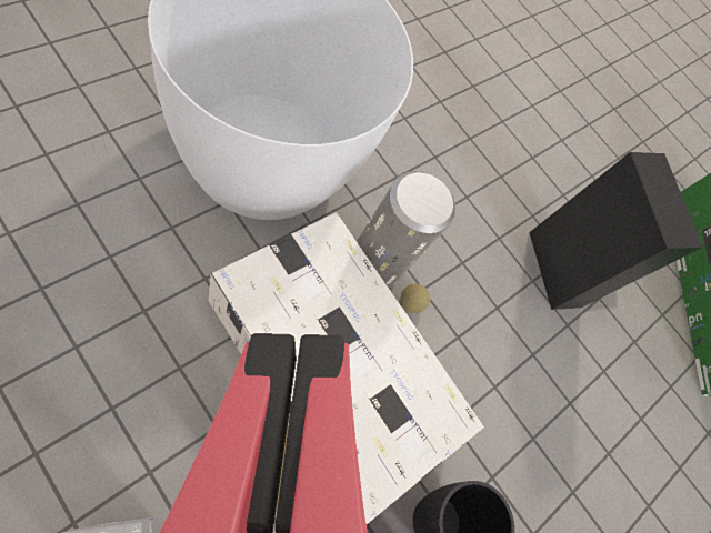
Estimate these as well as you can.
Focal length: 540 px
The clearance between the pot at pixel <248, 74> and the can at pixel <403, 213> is 1.2 inches.
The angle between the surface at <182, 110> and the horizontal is 89 deg.
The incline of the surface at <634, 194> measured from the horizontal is 90 deg.
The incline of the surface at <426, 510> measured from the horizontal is 84 deg.
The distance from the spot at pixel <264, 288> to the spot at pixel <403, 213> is 4.7 inches.
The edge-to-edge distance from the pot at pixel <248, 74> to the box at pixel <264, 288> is 0.7 inches.
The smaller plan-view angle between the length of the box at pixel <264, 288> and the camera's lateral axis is 55 deg.
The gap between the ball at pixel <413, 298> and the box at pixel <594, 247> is 5.5 inches.
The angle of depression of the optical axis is 62 deg.
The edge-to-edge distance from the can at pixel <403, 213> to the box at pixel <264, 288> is 0.2 inches.
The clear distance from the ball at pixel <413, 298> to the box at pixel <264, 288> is 1.1 inches.
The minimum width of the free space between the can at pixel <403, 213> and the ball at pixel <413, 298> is 0.4 inches.
